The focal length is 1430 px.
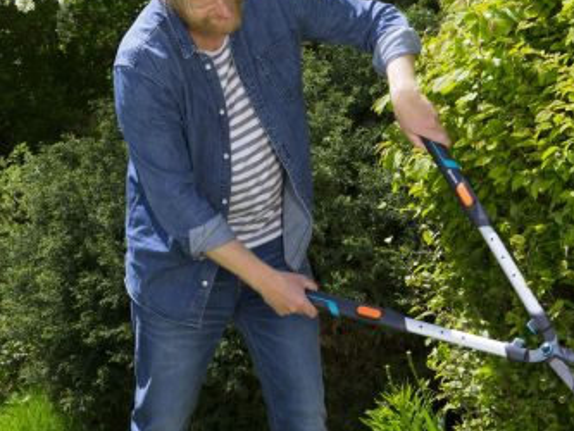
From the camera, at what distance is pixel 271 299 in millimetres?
3581

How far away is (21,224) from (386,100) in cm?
291

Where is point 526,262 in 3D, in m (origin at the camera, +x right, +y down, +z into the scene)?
(0.60, 0.12, 3.55)

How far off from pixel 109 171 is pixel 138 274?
1650 mm

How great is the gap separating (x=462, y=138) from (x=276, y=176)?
1.79ft

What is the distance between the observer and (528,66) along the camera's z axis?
3.56 meters

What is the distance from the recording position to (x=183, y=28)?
12.2 feet

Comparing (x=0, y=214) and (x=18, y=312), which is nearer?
(x=18, y=312)

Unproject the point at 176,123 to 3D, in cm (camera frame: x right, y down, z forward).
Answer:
(-28, -24, 370)

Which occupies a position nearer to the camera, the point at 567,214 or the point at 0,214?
the point at 567,214

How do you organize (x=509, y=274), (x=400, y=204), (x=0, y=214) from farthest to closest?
(x=0, y=214)
(x=400, y=204)
(x=509, y=274)

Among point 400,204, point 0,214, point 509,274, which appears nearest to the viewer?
point 509,274

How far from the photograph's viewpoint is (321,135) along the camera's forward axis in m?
5.23

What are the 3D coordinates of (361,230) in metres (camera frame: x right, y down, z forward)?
(0.26, 0.05, 5.02)

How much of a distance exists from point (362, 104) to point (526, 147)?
6.64 ft

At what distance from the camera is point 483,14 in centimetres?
364

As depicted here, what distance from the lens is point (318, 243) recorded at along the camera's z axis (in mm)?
4994

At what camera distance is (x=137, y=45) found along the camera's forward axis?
367 cm

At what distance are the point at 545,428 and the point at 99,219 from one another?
2180 millimetres

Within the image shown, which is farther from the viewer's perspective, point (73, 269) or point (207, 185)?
point (73, 269)

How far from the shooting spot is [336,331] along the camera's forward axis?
4.96 metres

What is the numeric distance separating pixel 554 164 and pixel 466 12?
0.52 m

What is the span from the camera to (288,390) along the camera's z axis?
390 cm
